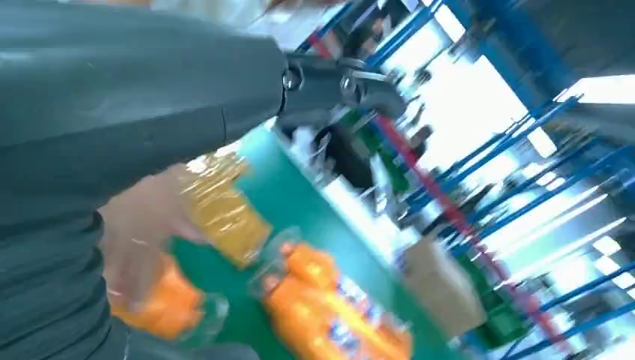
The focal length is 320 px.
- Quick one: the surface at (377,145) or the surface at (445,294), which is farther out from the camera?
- The surface at (377,145) is deeper.
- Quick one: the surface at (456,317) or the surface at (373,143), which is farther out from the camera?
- The surface at (373,143) is deeper.
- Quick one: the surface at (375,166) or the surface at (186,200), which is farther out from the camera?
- The surface at (375,166) is deeper.
